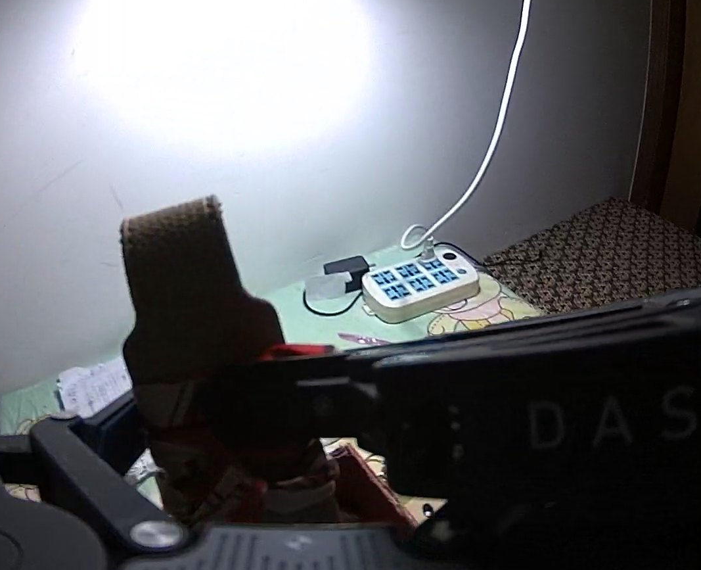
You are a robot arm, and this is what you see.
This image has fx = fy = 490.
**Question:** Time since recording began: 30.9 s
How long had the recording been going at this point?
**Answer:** 30.9 seconds

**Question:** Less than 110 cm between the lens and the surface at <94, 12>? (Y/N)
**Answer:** Y

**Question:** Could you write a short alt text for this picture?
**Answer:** A dark gripper reaches over a pale green patterned surface with a white power strip near a brightly lit wall.

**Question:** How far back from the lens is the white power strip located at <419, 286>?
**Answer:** roughly 69.8 cm

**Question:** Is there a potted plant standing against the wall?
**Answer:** No, there is no potted plant in view.

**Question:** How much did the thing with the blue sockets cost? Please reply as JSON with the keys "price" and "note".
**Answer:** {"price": null, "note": "The price can't be told from the photo."}

